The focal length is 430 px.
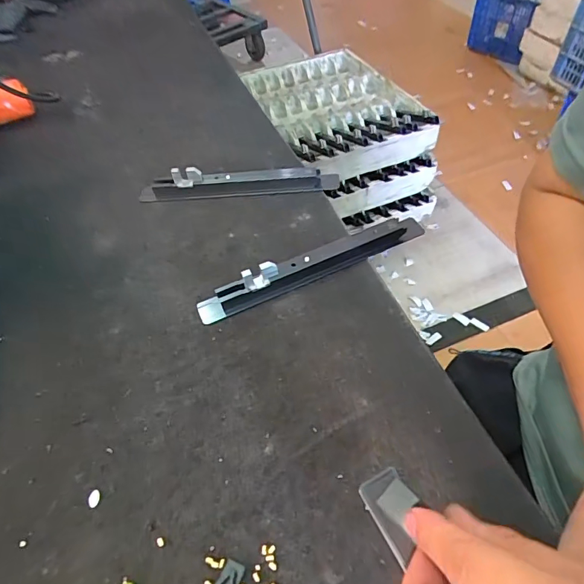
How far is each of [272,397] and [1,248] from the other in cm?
31.8

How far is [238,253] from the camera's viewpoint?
394 mm

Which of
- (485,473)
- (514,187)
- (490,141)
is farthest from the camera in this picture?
(490,141)

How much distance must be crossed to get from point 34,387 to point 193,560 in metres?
0.181

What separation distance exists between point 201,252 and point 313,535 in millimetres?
251

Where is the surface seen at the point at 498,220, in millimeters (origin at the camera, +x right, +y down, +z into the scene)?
(662, -229, 1368)

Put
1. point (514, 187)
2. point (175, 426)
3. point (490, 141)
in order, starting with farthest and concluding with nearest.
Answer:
point (490, 141), point (514, 187), point (175, 426)

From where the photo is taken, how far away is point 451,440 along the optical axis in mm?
277

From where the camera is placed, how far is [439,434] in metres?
0.279

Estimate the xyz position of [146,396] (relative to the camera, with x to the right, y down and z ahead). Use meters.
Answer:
(-0.107, 0.077, 0.314)

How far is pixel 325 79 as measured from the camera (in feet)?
4.252

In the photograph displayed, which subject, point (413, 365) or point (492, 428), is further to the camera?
point (492, 428)

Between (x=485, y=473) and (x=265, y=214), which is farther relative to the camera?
(x=265, y=214)

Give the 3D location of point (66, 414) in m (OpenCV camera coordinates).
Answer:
(-0.164, 0.089, 0.311)

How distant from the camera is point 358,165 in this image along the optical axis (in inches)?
39.83

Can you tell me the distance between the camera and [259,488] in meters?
0.268

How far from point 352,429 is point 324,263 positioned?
0.139 meters

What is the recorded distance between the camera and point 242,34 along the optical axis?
72.73 inches

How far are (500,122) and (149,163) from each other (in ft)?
5.497

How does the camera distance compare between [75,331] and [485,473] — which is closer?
[485,473]

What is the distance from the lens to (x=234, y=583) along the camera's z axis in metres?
0.237

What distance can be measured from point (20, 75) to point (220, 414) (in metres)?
0.662

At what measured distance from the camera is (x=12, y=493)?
281mm
